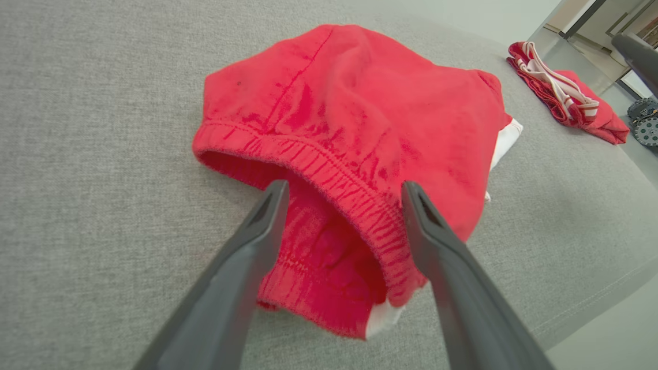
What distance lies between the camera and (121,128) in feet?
0.490

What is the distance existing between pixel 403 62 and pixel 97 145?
20.7 cm

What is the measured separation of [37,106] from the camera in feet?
0.457

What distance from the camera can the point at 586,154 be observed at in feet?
1.178

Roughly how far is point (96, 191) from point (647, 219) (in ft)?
1.866

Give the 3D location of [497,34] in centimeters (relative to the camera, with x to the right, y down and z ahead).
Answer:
(57.3, -50.9, 90.0)

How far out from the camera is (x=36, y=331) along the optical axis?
0.104 metres

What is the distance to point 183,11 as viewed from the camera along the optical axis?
0.219 m

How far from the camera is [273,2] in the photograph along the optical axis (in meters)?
0.279

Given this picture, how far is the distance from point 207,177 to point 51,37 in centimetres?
13.6

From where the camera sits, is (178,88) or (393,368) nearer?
(393,368)

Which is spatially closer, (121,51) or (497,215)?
(121,51)

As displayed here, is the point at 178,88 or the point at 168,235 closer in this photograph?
the point at 168,235

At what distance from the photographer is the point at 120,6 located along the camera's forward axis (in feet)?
0.652

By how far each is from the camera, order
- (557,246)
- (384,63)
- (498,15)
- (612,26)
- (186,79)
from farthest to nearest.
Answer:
(612,26) → (498,15) → (557,246) → (384,63) → (186,79)

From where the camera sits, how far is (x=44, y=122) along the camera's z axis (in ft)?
0.449

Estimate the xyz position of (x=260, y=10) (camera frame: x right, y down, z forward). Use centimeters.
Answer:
(-6.5, -16.5, 25.9)

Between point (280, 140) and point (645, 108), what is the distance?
3.174 metres

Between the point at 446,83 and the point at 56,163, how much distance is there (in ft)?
0.768

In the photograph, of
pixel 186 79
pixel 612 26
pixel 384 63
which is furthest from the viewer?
pixel 612 26

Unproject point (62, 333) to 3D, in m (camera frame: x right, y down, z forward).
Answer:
(-0.103, 0.058, 0.107)

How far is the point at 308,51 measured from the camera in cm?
17.0

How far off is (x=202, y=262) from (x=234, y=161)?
53 mm
